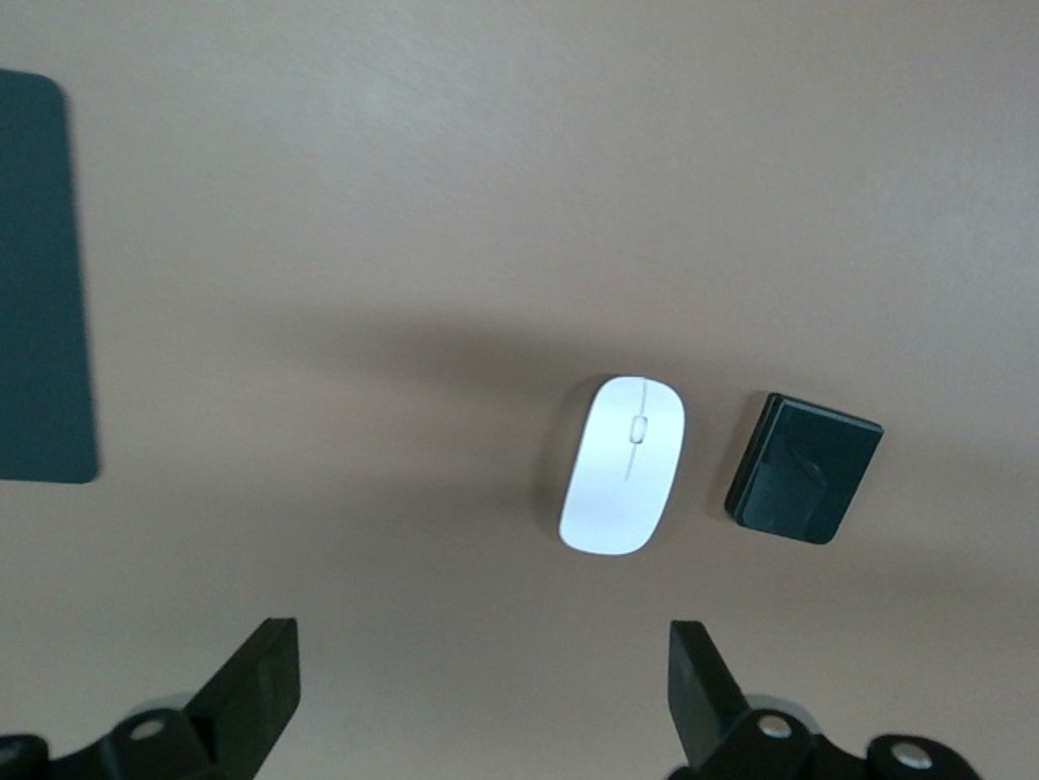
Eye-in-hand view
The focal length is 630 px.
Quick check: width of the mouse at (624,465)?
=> Around 2.4 inches across.
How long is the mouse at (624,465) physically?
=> I'd put the mouse at (624,465) at 4.4 inches.
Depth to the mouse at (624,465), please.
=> Roughly 14.4 inches.
